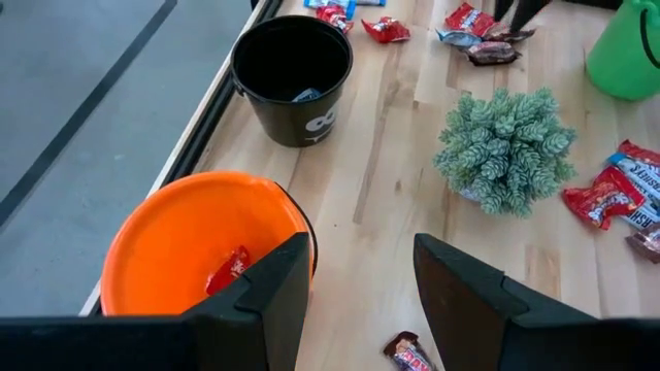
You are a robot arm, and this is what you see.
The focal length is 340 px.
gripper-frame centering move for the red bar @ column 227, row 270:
left 0.13m; down 0.16m
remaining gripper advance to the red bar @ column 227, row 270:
0.22m
